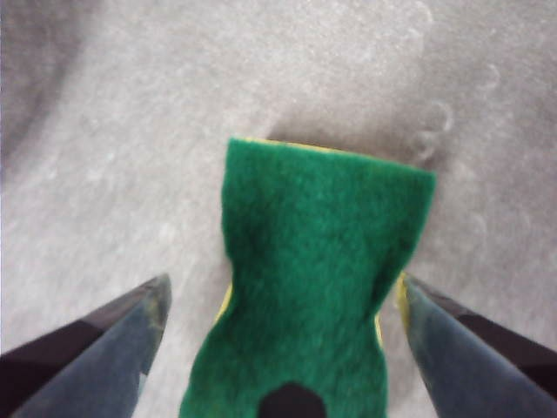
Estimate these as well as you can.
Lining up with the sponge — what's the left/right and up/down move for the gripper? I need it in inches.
Right by 0.5 in, up by 0.9 in.
